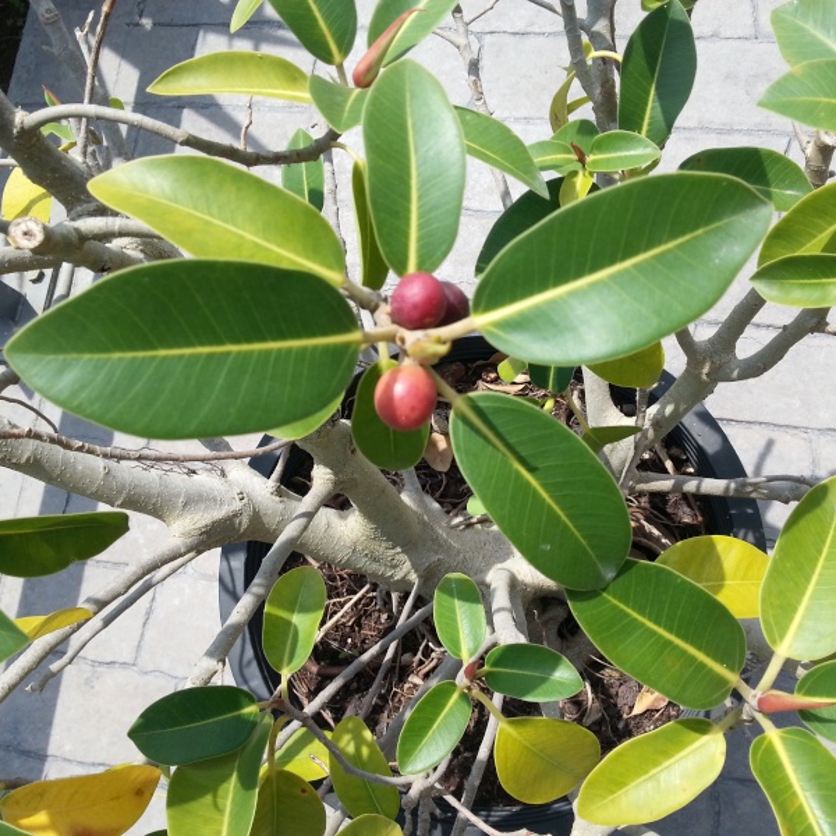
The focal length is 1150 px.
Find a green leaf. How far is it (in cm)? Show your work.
Position in the image: (192, 350)
Opposite edges: (6, 355), (360, 342)
Apparent size = √((360 - 6)² + (355 - 342)²) = 354 px
Physical size ≈ 8.6 cm
Depth = focal length · physical size / apparent size = 1150 · 8.6 / 354 = 27.9 cm
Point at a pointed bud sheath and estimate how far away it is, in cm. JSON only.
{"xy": [786, 702], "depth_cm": 38.4}
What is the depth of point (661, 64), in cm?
45.4
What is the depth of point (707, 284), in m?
0.30
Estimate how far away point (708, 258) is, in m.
0.30
